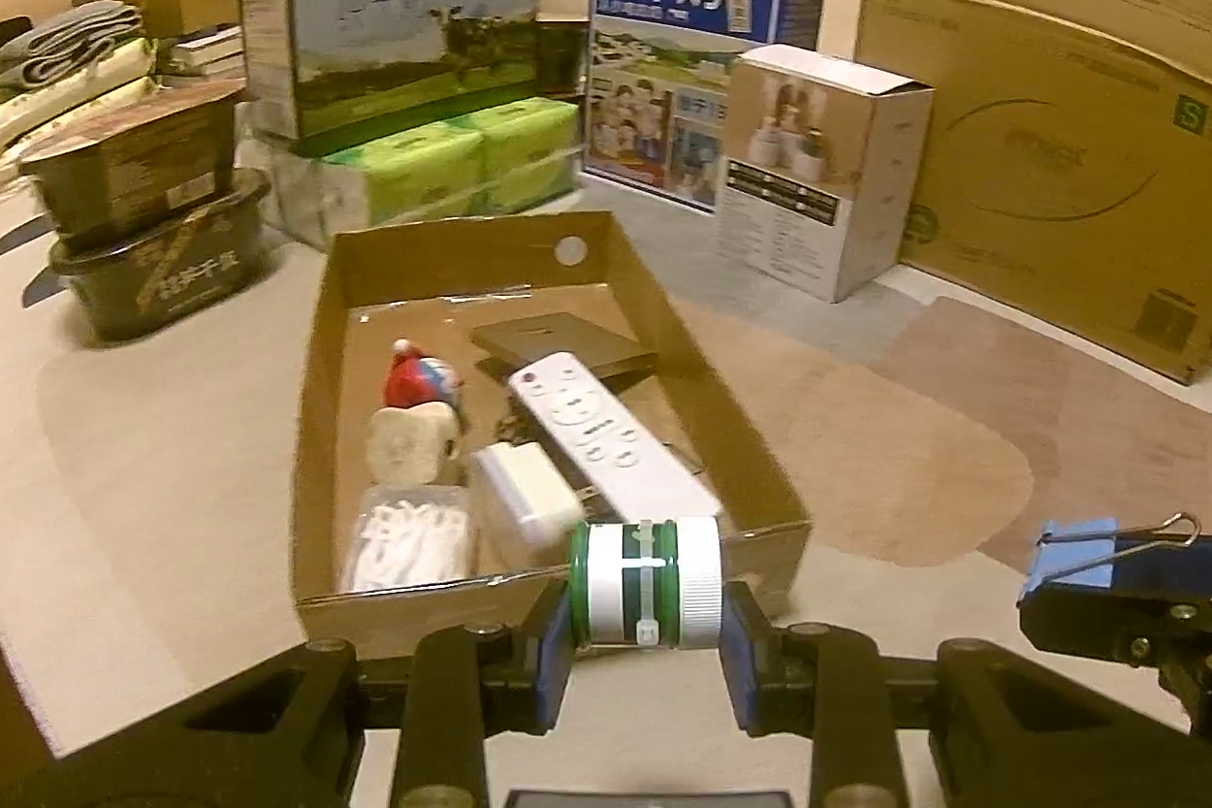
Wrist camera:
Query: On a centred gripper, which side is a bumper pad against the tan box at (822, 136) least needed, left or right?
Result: left
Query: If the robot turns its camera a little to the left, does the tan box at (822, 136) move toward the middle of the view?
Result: no
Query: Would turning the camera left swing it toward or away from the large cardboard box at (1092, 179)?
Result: away from
